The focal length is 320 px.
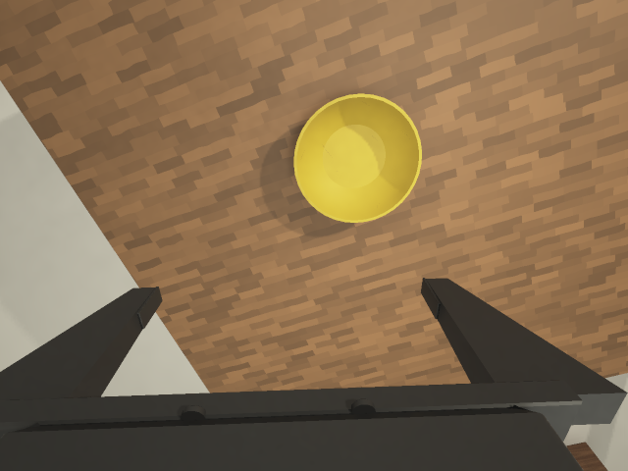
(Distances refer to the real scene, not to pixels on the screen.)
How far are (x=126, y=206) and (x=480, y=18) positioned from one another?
0.44 m

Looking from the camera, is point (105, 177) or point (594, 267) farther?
point (594, 267)

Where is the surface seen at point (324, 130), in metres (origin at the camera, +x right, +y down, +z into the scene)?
(0.011, -0.113, 0.351)

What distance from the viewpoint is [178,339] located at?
48.1 cm

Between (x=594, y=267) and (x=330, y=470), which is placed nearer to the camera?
(x=330, y=470)

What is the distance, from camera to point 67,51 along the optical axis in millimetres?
329

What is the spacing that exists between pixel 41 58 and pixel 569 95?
0.56 metres

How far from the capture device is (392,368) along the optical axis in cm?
50.8

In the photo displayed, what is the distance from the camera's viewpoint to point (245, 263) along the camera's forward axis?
0.43 m

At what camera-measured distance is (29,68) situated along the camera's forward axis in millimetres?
335

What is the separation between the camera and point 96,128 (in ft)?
1.18

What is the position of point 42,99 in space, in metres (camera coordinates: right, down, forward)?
(-0.291, -0.146, 0.347)

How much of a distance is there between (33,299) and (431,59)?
1.66m

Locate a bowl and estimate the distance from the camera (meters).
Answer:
(357,158), 0.371 meters

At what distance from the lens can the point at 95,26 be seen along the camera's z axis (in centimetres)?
32.0

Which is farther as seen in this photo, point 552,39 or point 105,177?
point 105,177

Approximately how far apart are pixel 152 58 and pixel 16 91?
0.505ft

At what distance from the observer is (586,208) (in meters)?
0.40
